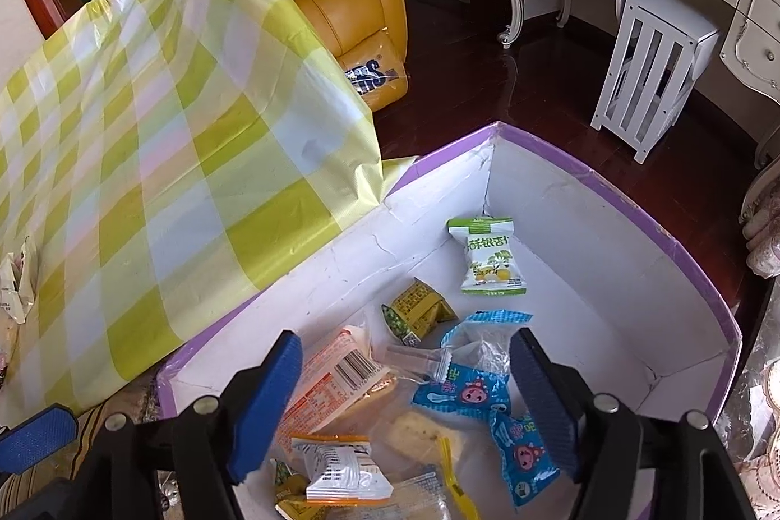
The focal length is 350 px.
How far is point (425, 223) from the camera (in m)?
0.276
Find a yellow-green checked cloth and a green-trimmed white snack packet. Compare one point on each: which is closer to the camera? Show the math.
Yellow-green checked cloth: pixel (182, 145), depth ≈ 22.7 cm
Green-trimmed white snack packet: pixel (493, 274), depth ≈ 27.9 cm
Compare the depths: 22.7 < 27.9
Answer: yellow-green checked cloth
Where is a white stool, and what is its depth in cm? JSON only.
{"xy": [665, 44], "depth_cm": 57.7}
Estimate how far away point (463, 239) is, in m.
0.297
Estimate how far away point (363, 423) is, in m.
0.236
